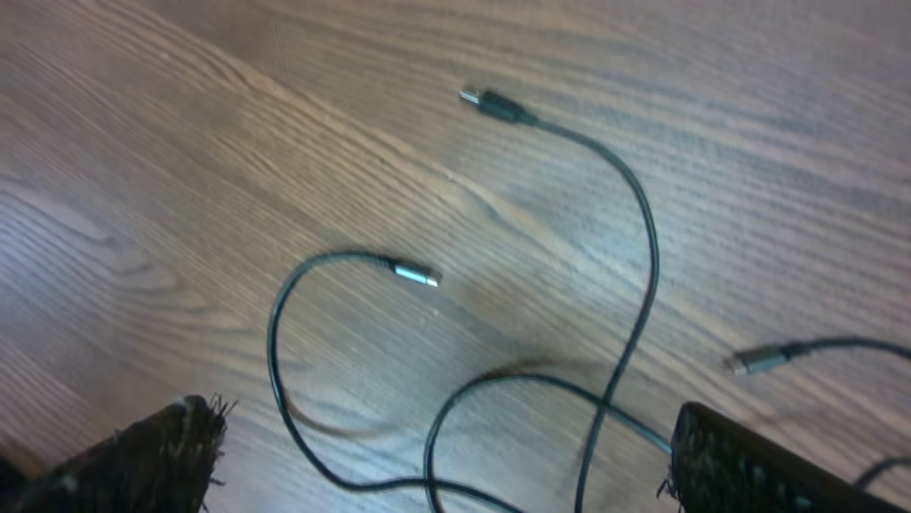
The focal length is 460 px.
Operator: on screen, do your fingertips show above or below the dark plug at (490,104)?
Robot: below
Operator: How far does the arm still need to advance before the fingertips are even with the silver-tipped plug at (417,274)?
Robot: 0.195m
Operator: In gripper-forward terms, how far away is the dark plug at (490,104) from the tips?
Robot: 0.229m
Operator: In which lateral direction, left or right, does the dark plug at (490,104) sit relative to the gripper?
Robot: right
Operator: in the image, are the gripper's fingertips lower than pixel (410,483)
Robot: no
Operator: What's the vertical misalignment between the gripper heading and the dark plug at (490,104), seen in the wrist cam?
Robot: up 0.036m
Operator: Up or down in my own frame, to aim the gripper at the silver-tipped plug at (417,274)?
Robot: down
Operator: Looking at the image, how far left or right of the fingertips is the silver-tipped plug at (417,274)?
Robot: left 0.023m
